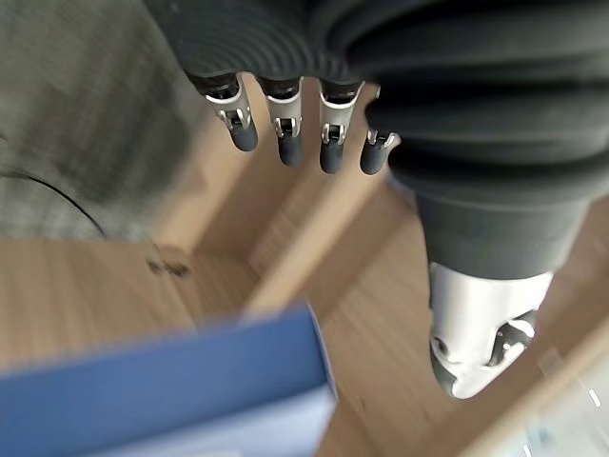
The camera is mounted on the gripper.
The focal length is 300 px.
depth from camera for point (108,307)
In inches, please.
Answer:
22.9 inches
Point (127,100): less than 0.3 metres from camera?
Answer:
No
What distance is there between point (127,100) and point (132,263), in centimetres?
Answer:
36.2 centimetres
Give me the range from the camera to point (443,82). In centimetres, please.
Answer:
5.2 centimetres
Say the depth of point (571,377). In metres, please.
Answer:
0.320 metres
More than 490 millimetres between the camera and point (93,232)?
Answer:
Yes
